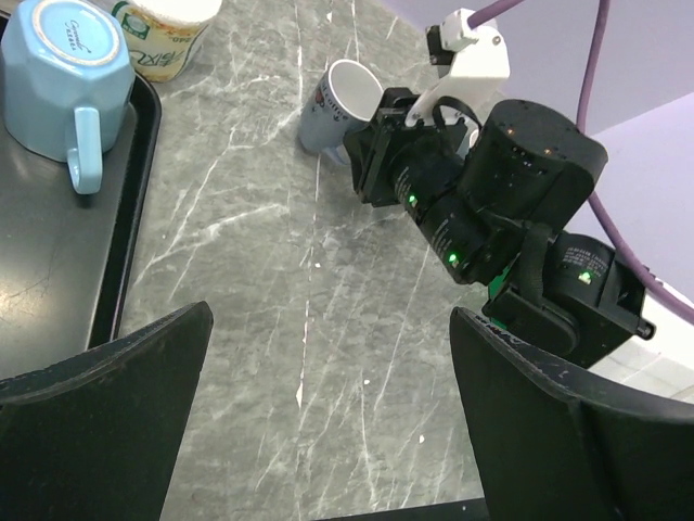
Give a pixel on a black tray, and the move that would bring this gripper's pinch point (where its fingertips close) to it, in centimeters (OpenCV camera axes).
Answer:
(43,271), offset (-22.4, -1.1, 17.1)

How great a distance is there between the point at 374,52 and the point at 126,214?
44.3 cm

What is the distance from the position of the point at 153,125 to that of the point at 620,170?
34.39 inches

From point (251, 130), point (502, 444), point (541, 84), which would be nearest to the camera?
point (502, 444)

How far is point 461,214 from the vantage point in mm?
288

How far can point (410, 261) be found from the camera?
567 mm

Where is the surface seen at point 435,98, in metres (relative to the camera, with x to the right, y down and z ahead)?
(0.063, -0.116, 0.296)

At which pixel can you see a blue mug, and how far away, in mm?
(65,71), 261 mm

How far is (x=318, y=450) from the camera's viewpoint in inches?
16.73

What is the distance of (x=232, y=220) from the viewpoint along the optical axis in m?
0.426

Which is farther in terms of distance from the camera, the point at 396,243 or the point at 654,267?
the point at 654,267

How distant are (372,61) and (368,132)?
307 millimetres

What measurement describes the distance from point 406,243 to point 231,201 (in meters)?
0.244

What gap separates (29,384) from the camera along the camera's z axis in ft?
0.256

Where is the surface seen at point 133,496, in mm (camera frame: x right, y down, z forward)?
(-49, 54, 98)

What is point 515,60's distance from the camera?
75.9cm

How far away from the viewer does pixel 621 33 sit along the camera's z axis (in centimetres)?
68.4

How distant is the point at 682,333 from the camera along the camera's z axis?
0.250m

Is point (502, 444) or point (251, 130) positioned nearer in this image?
point (502, 444)
